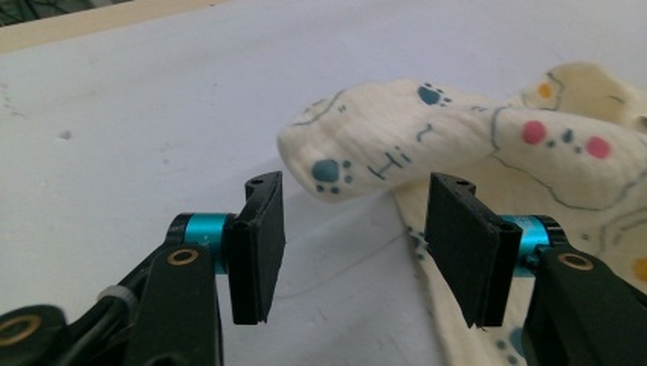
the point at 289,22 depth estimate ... 25.4 cm
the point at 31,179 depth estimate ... 16.0 cm
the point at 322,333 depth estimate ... 12.9 cm
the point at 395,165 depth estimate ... 10.9 cm
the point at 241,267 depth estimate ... 7.3 cm
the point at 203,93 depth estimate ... 20.2 cm
